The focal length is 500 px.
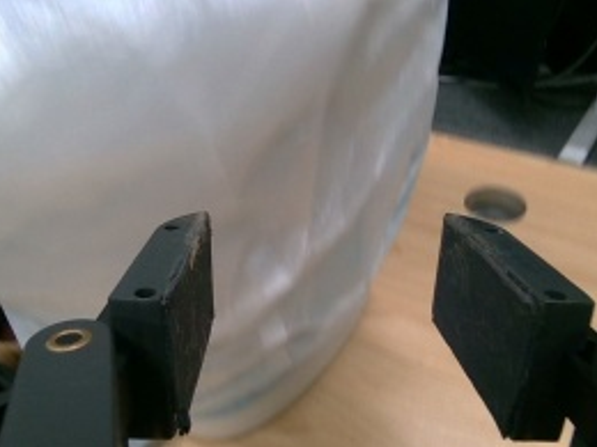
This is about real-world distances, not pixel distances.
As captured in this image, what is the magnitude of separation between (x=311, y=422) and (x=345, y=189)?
0.16 metres

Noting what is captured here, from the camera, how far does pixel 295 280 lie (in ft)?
0.66

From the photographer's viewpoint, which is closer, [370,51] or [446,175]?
[370,51]

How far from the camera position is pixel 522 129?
1657mm

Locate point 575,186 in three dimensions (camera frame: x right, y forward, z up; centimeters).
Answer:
(23.7, 43.4, 3.1)

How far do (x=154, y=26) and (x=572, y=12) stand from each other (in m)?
1.93

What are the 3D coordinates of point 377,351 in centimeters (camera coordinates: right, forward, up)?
(5.1, 32.4, -8.4)

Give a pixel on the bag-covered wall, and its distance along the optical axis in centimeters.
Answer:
[292,191], 17.6 centimeters

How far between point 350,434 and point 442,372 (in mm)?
70

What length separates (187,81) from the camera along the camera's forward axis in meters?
0.13

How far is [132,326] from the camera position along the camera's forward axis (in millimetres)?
71

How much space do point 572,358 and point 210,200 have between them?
0.358 ft

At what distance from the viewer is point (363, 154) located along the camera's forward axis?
0.20 metres

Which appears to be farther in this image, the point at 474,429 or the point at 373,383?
the point at 373,383

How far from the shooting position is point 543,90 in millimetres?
1827

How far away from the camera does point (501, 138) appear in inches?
63.99

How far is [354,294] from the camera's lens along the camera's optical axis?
9.77 inches

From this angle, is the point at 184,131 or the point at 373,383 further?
the point at 373,383
